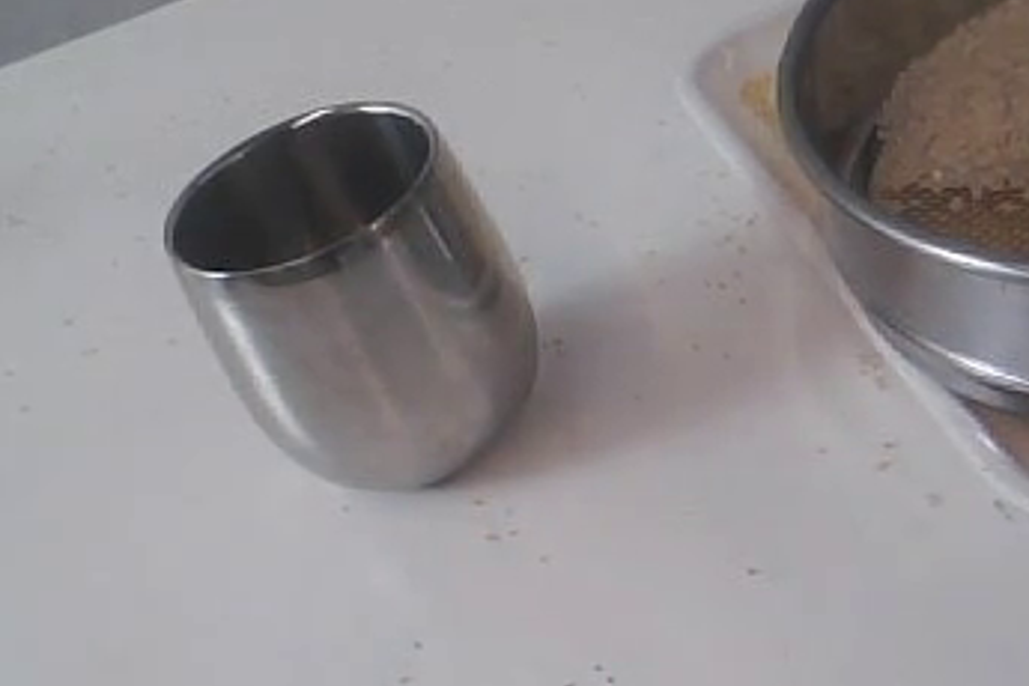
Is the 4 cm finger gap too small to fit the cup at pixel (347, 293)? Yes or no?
Yes

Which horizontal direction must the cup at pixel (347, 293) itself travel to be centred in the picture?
Right

